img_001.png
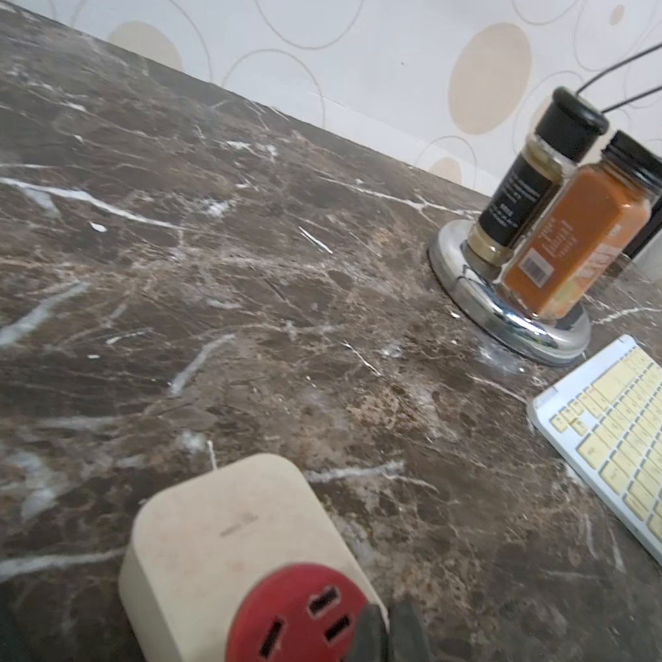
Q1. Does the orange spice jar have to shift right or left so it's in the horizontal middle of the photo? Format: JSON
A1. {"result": "left"}

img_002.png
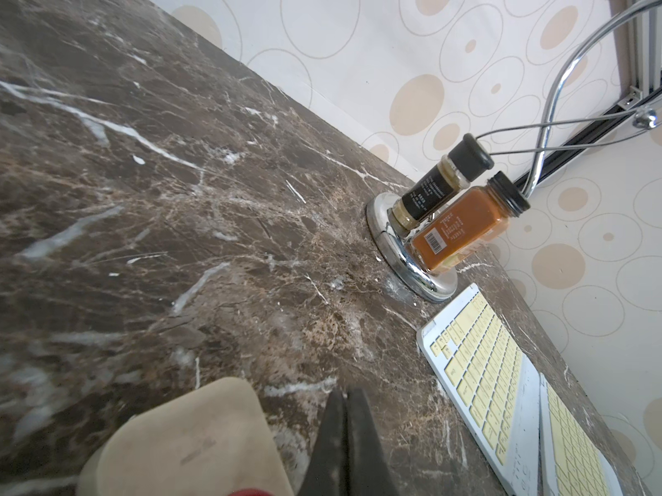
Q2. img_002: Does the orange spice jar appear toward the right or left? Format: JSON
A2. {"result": "right"}

